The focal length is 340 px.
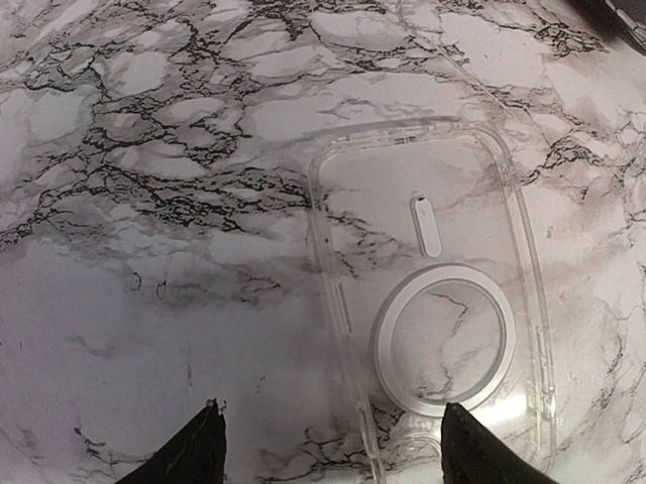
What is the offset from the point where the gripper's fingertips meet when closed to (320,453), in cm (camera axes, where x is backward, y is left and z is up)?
(-1.3, 0.4, -1.9)

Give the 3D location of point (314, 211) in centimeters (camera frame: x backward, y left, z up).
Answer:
(-11.2, 0.5, 1.2)

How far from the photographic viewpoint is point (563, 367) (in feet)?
0.384

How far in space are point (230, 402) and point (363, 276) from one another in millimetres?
63

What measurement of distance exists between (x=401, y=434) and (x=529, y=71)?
0.549ft

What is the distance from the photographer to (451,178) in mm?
118

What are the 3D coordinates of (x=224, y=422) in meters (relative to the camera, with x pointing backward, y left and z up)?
(-0.103, 0.036, -0.060)

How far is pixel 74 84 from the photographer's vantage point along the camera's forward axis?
0.352 feet

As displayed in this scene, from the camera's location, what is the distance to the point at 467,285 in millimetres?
115

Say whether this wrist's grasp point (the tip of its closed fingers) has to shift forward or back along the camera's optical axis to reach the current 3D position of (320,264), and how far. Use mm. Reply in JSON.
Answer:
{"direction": "forward", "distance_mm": 18}

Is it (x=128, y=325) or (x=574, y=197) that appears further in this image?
(x=574, y=197)

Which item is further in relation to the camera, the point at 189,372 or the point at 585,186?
the point at 585,186

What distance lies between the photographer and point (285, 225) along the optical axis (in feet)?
0.364

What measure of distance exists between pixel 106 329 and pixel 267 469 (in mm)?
77

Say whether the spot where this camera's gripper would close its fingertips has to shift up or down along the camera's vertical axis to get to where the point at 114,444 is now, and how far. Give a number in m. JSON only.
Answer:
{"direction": "down", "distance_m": 0.022}

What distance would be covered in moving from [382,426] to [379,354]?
2.7cm

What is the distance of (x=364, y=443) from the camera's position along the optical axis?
0.107 m

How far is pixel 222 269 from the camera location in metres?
0.108

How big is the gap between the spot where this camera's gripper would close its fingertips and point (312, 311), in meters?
0.037

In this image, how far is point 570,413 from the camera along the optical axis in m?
0.116

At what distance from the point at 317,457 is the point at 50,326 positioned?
0.370 feet

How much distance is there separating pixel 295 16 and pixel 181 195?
0.087 m

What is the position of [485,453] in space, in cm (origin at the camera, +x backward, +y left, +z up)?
(-6.3, -3.6, -4.7)

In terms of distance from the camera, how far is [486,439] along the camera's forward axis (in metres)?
0.069
